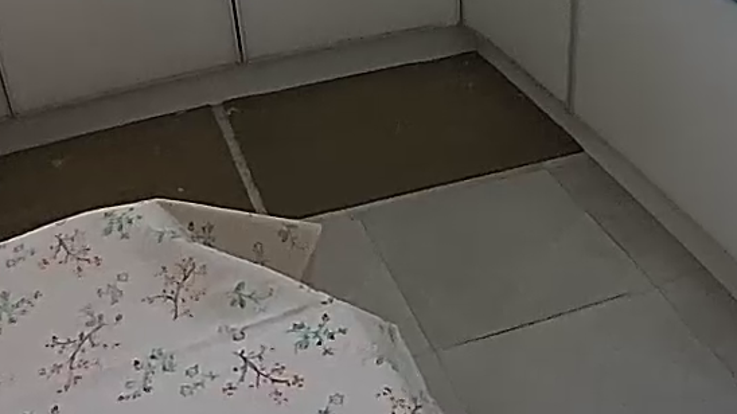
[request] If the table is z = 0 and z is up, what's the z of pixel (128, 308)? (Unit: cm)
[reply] 0.0 cm
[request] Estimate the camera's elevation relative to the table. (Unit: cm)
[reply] 39.8 cm
